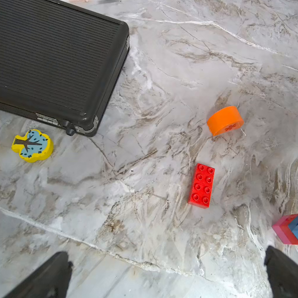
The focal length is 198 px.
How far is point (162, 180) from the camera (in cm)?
33.9
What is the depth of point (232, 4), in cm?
54.5
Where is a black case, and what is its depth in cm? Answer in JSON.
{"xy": [10, 44], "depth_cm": 31.7}
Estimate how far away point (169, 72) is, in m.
0.426
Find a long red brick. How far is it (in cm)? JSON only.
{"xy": [201, 186], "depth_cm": 32.5}
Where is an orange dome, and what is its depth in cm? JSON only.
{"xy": [224, 120], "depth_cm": 36.2}
